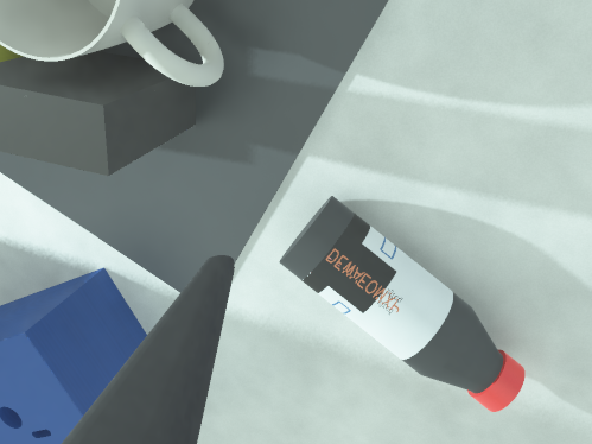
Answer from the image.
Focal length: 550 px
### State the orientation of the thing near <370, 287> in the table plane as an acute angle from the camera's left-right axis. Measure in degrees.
roughly 34°

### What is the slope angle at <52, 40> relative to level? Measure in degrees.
roughly 89°

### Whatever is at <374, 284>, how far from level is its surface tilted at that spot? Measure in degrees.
roughly 32°

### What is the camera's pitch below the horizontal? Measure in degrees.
roughly 57°

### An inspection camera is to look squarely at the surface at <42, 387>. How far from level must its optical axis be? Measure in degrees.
roughly 90°

